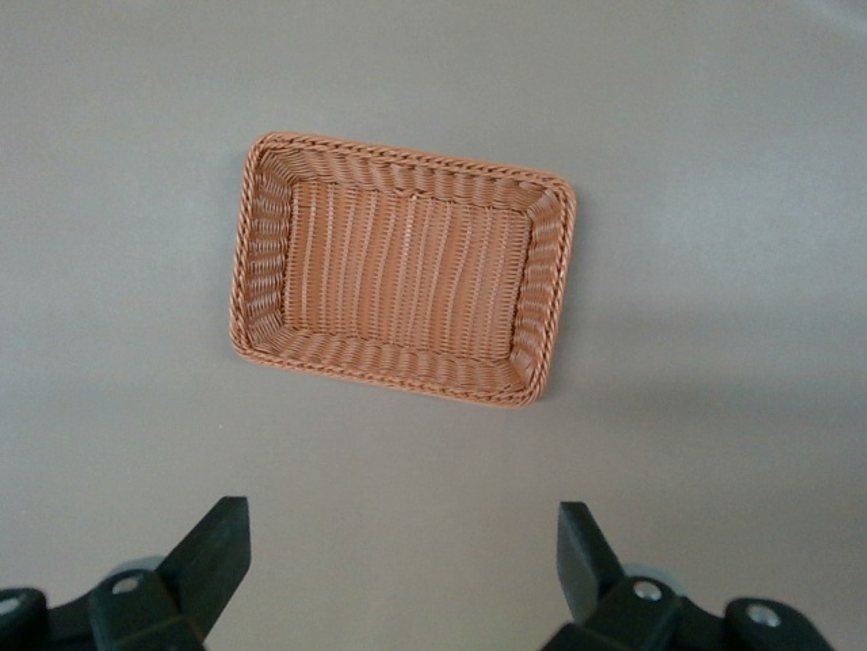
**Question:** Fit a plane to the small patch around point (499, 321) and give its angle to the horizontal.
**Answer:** 1°

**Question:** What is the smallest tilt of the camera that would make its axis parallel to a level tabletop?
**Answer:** 82°

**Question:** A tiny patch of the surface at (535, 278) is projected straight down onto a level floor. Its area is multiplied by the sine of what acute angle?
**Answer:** 24°

